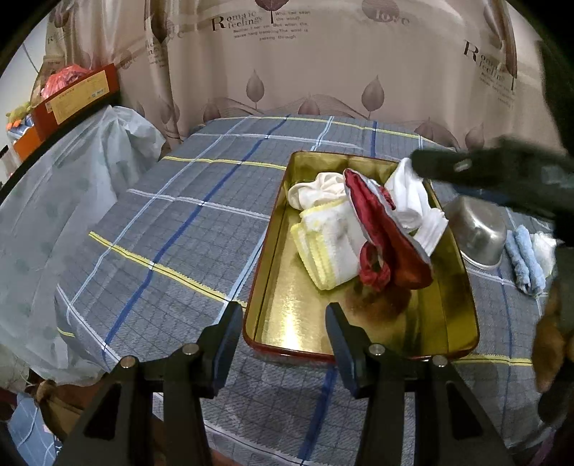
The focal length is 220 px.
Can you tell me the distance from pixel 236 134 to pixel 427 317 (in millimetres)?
462

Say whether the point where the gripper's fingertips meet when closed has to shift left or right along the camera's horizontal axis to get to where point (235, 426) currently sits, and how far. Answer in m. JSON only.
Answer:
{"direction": "left", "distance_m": 0.034}

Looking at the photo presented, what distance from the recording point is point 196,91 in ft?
1.455

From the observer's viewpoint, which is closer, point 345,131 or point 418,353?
point 418,353

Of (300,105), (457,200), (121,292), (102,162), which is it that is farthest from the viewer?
(102,162)

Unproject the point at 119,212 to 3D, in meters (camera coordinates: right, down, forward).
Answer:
(-0.272, -0.058, 0.290)

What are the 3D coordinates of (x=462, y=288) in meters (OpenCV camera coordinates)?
(0.150, 0.035, 0.137)

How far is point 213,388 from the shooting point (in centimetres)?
6.2

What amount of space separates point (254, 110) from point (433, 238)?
0.534m

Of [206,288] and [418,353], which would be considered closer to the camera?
[418,353]

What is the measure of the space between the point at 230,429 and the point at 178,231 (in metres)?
0.222

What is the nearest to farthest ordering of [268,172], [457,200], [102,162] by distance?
[457,200]
[268,172]
[102,162]

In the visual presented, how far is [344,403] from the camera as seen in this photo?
0.421ft

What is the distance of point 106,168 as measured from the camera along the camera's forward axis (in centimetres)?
52.7

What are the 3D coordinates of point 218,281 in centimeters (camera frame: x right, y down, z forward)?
(-6.2, 3.3, 20.4)

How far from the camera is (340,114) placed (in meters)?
0.449

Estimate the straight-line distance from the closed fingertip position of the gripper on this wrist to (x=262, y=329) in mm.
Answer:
56

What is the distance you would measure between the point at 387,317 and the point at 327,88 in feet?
1.604

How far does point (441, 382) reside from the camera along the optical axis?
50 millimetres

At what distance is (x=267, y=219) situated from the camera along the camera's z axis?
0.254m

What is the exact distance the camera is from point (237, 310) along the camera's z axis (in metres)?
0.106

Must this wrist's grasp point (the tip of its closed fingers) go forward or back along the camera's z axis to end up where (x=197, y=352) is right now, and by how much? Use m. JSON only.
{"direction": "back", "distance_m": 0.058}

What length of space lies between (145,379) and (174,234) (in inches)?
8.39

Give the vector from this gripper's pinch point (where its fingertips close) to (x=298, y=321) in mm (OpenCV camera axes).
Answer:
(13, 27, 45)

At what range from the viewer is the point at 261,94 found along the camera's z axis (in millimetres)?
462

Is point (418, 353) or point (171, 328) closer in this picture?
point (418, 353)

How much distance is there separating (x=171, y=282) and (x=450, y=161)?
9.70 inches
